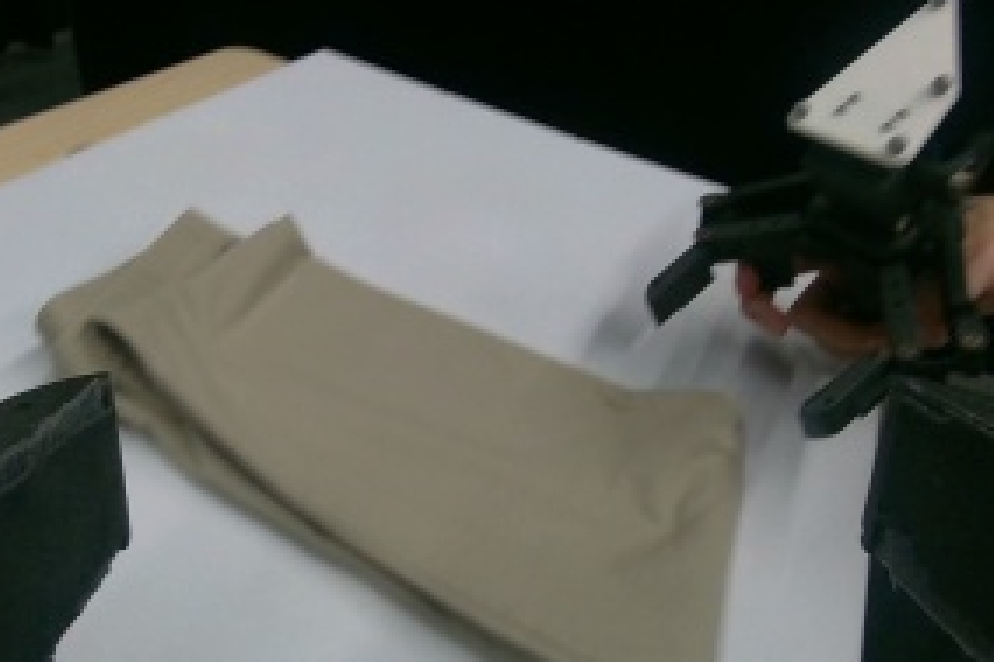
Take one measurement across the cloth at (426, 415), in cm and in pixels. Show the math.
Physical size: about 30.9 cm
Opposite edges: (163, 237), (719, 615)
Apparent size = sqrt((719 - 163)^2 + (615 - 237)^2) = 672 px
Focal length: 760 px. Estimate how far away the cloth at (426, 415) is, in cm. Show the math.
Distance = focal length * physical size / apparent size = 760 * 30.9 / 672 = 34.9 cm
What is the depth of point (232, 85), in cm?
65.8
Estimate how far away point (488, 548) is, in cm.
29.8
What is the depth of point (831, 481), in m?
0.361
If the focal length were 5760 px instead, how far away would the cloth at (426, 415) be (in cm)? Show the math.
Distance = focal length * physical size / apparent size = 5760 * 30.9 / 672 = 264.9 cm
